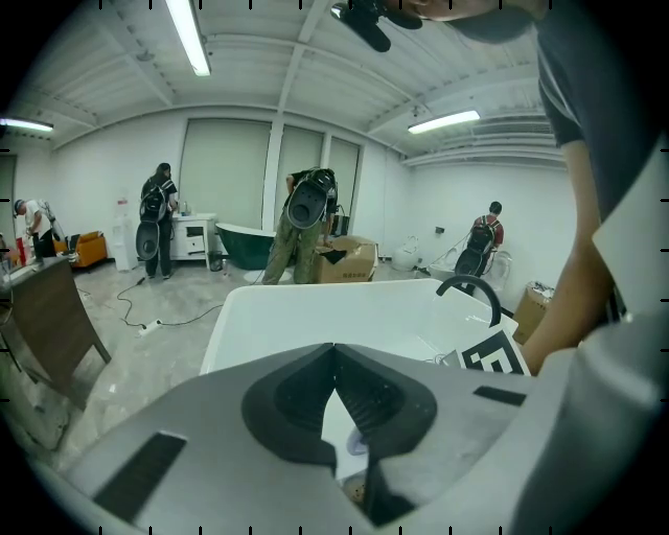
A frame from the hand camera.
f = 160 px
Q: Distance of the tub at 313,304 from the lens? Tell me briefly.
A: About 0.78 m from the camera.
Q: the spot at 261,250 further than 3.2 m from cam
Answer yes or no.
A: No
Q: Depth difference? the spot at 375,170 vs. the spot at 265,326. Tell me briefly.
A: Just about 2.62 m.
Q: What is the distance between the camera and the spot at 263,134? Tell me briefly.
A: Looks like 2.29 m.
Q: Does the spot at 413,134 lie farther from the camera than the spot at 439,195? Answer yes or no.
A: No
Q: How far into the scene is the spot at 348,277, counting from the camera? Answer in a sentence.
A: It's roughly 2.15 m from the lens.
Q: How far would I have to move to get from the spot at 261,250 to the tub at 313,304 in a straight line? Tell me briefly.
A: roughly 1.84 m
